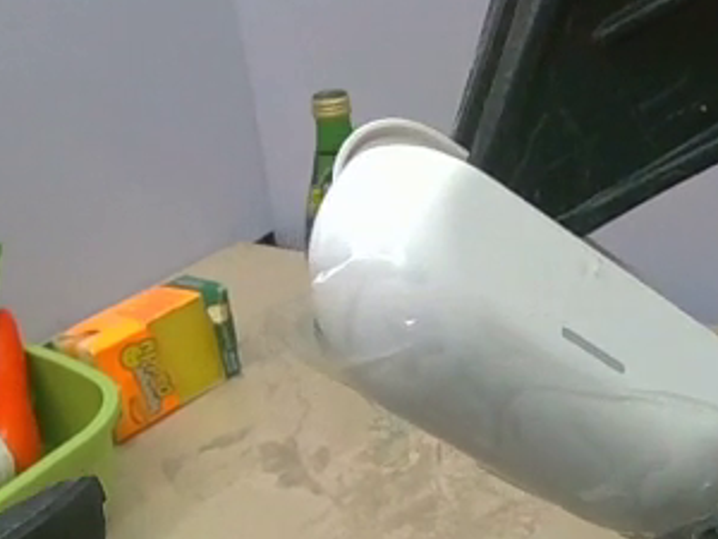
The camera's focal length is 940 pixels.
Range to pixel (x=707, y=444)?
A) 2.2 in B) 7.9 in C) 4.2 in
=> C)
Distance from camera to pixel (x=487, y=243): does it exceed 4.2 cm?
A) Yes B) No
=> A)
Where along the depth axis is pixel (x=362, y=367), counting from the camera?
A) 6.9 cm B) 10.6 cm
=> B)
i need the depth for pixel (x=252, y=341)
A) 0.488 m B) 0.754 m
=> B)
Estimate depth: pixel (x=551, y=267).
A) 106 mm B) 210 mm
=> A)
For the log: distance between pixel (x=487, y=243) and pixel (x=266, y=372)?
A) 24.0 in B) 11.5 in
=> A)
